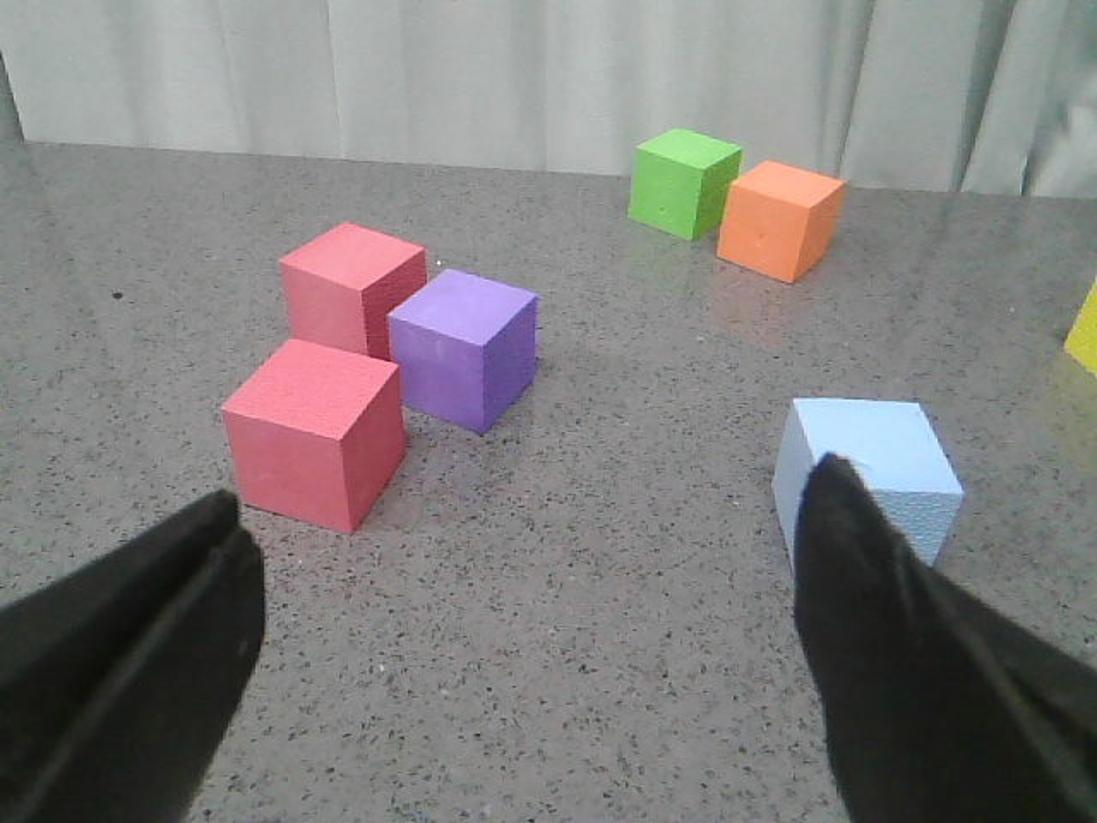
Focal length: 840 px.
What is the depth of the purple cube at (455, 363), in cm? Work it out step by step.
Physical size ~ 8.2 cm
Endpoints: (440, 417), (481, 278)
Apparent size = sqrt((481 - 440)**2 + (417 - 278)**2) = 145 px
Depth = focal length * physical size / apparent size = 840 * 8.2 / 145 = 47.5 cm
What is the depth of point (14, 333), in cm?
52.5
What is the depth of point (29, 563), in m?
0.38
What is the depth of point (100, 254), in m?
0.61
